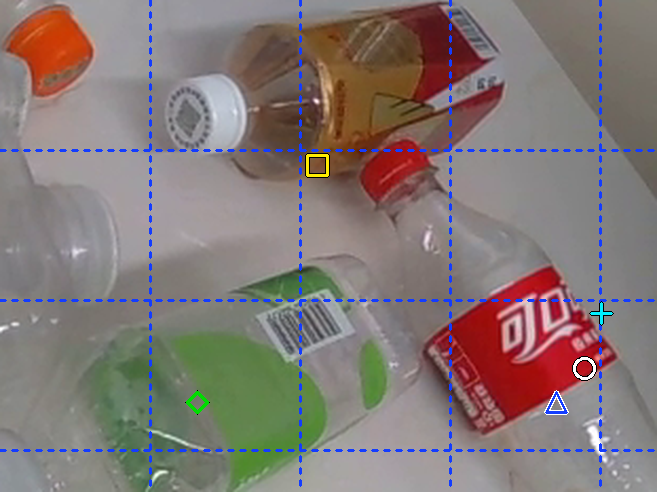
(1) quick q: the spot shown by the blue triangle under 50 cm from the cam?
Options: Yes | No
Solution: Yes
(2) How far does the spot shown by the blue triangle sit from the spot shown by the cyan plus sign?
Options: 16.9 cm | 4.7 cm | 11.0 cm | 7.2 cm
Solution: 16.9 cm
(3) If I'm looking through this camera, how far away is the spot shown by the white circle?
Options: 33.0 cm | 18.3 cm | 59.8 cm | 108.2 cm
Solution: 33.0 cm
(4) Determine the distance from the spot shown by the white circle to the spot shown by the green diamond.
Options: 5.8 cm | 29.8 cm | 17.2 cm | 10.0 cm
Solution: 17.2 cm
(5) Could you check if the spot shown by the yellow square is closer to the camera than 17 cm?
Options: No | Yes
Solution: No
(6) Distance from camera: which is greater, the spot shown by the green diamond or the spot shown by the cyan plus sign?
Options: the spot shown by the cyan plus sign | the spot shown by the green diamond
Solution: the spot shown by the cyan plus sign
